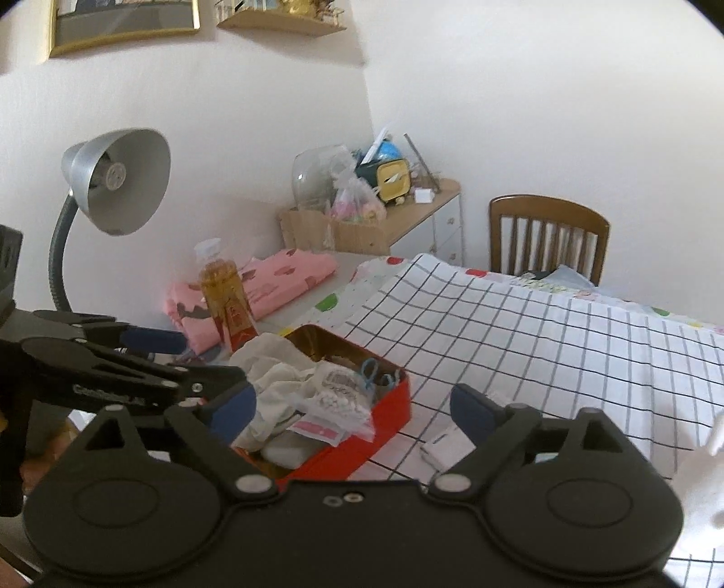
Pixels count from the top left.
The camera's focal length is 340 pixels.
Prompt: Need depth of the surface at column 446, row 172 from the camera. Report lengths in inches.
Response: 48.1

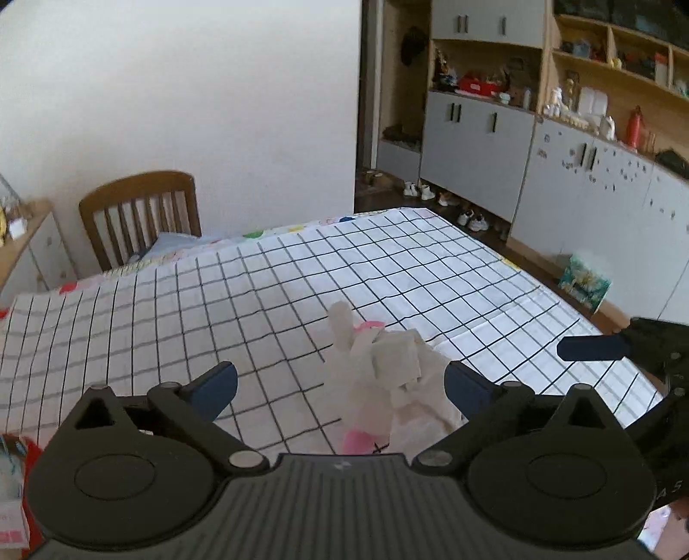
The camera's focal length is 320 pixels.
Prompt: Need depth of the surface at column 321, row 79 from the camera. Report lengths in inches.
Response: 43.8

